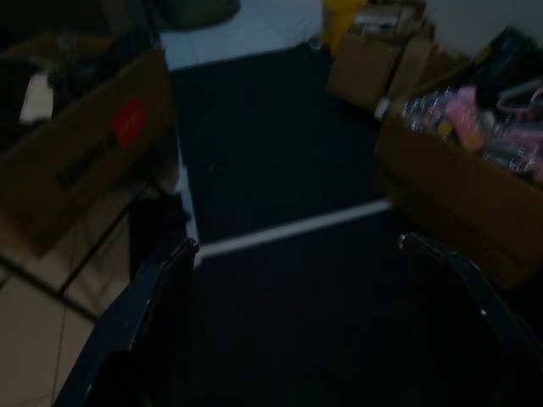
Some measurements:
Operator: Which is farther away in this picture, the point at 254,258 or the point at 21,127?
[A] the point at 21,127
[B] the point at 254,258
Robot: B
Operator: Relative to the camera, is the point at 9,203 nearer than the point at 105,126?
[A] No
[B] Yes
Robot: B
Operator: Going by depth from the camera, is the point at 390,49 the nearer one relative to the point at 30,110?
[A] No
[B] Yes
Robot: A
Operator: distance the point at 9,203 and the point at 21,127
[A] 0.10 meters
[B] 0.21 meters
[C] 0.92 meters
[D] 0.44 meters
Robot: B
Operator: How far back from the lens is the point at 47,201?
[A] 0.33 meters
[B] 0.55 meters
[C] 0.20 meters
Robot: B
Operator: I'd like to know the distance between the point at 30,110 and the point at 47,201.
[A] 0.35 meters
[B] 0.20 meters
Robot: B
